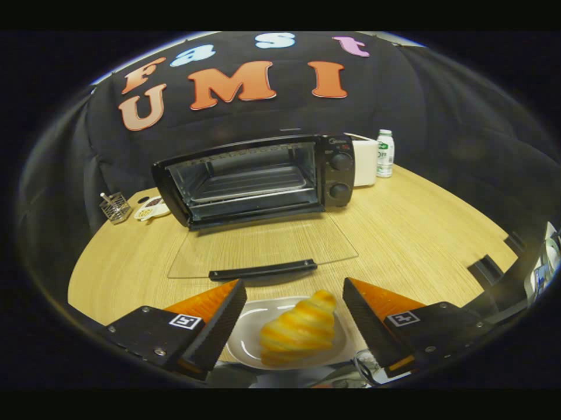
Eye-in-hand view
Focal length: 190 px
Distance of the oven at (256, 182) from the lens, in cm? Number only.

41.8

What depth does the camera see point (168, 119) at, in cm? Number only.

70.9

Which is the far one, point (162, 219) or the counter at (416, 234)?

point (162, 219)

